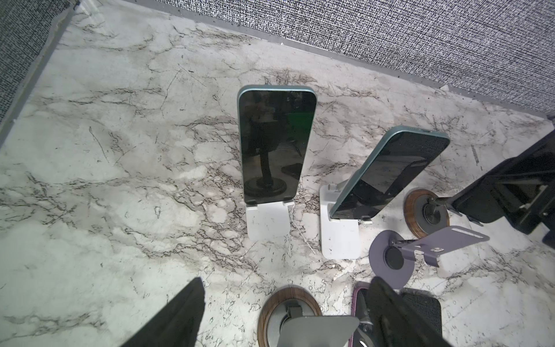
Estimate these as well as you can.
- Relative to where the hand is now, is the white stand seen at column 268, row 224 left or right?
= left
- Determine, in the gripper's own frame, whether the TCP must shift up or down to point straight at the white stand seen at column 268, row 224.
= down
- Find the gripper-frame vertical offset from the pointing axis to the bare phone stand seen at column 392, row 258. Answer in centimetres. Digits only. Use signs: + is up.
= -16.9
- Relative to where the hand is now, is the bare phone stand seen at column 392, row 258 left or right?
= right
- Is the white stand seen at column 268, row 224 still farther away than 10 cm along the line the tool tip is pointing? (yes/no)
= Yes.
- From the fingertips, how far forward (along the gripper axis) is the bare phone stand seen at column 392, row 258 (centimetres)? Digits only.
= 16.7
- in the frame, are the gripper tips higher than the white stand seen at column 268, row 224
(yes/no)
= No.
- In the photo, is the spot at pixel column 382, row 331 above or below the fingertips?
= Below.
